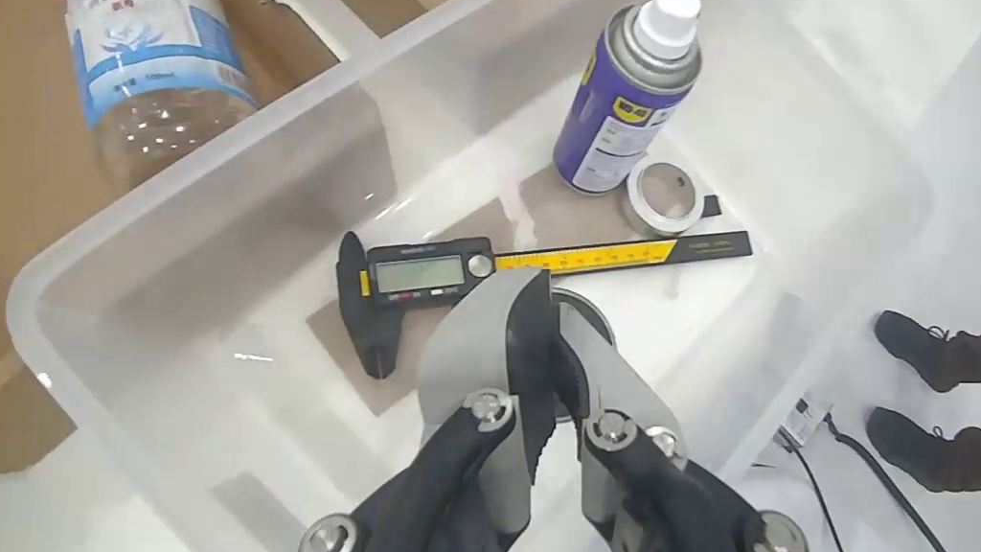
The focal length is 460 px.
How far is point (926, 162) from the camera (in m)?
1.381
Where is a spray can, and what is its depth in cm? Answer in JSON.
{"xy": [646, 61], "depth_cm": 17.6}
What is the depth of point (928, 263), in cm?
127.7
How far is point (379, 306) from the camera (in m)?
0.216
